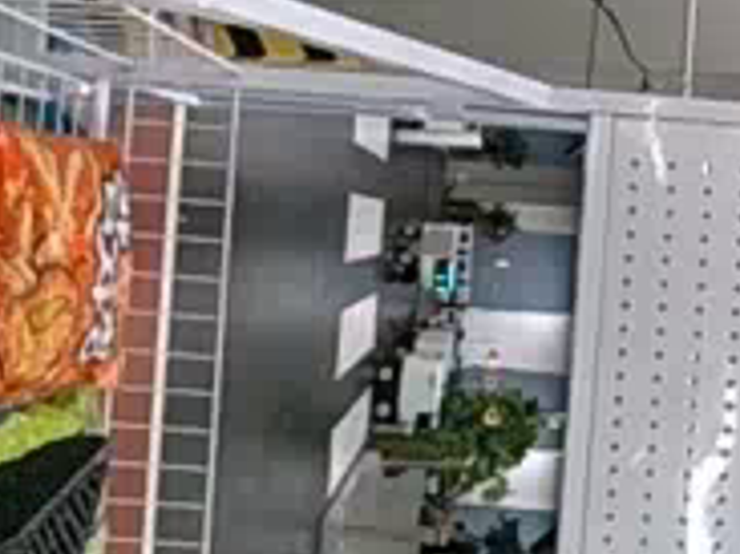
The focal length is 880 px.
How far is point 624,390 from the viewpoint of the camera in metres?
0.59

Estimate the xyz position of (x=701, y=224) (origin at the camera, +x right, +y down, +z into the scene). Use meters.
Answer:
(0.224, -0.035, 0.571)

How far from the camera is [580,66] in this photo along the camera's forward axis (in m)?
2.16

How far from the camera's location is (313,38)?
0.41 meters

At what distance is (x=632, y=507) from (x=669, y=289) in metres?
0.15

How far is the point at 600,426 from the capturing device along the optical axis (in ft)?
1.94

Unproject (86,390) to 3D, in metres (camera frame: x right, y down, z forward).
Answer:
(-0.180, 0.072, 0.591)

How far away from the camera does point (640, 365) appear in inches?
23.00

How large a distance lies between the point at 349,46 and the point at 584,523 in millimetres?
364

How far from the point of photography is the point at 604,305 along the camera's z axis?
0.58 metres

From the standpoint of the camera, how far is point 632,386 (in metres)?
0.59

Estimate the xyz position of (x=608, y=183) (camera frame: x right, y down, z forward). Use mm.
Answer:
(161, -63, 576)

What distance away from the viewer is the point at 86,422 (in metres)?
0.59

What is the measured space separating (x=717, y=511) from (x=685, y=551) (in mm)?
36

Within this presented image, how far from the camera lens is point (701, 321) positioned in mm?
577
